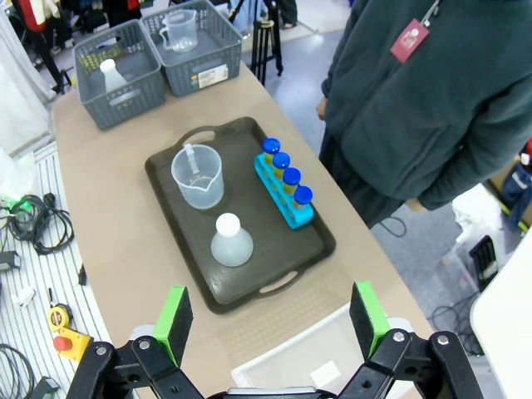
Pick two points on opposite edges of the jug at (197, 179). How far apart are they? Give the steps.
Actual size: about 12.8 cm
Endpoints: (197, 145), (197, 208)
Size in the image = 208 - 145 = 63 px
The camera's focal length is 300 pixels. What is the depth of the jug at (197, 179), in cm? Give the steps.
Depth = focal length * actual size / size in the image = 300 * 12.8 / 63 = 61.0 cm
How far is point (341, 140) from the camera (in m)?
0.722
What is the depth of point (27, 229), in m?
0.715
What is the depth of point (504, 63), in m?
0.315
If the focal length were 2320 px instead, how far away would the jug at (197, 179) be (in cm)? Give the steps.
Depth = focal length * actual size / size in the image = 2320 * 12.8 / 63 = 471.4 cm
